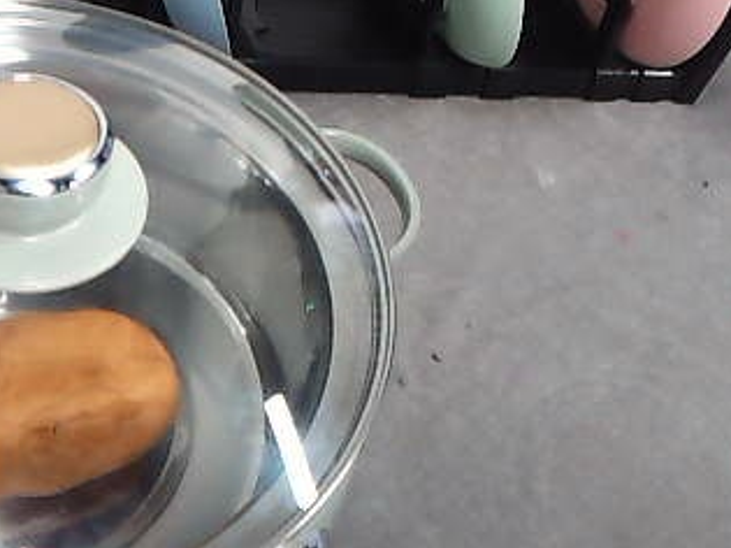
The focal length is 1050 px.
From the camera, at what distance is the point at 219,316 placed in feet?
1.494

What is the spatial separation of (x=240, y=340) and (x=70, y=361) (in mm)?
105

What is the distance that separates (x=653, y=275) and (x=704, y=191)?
9.4 cm

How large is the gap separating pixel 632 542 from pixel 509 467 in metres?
0.064

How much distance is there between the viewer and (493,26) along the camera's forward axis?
1.912 feet

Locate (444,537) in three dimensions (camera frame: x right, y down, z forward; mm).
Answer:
(35, 114, 472)

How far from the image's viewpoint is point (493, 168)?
2.064ft

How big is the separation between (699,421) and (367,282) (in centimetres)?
25.9

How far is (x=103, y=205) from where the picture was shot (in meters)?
0.305

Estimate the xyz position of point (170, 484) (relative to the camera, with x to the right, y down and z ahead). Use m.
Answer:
(-0.075, 0.080, 0.417)

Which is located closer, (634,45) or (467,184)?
(467,184)

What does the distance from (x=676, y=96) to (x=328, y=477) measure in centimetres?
49.5

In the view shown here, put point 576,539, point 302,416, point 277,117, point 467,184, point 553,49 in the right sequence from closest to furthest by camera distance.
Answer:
point 302,416 → point 277,117 → point 576,539 → point 467,184 → point 553,49

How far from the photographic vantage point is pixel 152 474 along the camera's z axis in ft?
1.362

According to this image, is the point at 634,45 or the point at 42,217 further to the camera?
the point at 634,45

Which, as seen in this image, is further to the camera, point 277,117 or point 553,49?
point 553,49

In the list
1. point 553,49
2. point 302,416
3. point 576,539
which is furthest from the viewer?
point 553,49

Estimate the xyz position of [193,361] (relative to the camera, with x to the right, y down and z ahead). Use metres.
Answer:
(-0.073, 0.036, 0.452)

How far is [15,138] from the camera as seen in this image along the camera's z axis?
0.288 meters

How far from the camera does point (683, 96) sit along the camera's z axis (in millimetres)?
716

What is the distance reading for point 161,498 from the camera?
413 millimetres

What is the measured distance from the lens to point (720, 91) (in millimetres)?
744

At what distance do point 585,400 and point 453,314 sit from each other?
7.9 centimetres
